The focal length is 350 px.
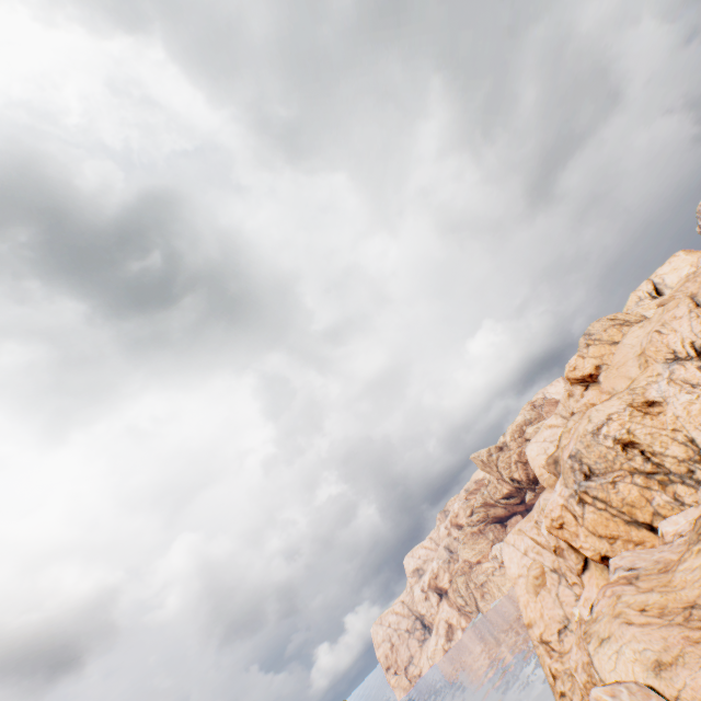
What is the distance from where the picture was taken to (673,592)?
2370cm

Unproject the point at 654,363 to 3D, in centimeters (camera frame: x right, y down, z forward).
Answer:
(4070, 169, 4694)

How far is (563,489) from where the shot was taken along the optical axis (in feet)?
163

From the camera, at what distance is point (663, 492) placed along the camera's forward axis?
3922 centimetres

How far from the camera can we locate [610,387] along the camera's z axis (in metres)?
55.8

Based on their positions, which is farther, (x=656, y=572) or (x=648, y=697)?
(x=656, y=572)

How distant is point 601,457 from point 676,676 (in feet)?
95.1

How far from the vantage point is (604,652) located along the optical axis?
2334 cm

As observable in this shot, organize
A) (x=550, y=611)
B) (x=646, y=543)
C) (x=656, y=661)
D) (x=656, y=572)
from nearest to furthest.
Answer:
1. (x=656, y=661)
2. (x=656, y=572)
3. (x=646, y=543)
4. (x=550, y=611)

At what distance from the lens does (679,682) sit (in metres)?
19.1

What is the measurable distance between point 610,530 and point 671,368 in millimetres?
21780

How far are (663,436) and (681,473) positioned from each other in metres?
4.31

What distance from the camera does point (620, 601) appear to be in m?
25.0

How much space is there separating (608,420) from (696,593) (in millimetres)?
26608

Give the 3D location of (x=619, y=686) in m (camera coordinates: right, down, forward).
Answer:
(15.10, 18.86, 19.69)

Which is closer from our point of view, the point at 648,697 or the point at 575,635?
the point at 648,697

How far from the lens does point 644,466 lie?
1607 inches

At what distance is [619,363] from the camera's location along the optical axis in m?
54.6

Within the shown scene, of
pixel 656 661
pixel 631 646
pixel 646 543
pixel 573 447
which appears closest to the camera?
pixel 656 661

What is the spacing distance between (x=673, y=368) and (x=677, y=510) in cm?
1724

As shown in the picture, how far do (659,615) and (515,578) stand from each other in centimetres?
5466

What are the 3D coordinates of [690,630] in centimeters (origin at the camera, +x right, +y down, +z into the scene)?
(1997, 1643, 2058)

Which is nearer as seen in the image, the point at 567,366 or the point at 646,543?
the point at 646,543
